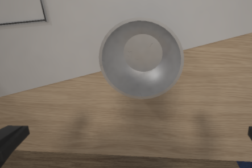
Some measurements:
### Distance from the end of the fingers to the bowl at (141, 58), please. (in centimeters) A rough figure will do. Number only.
13

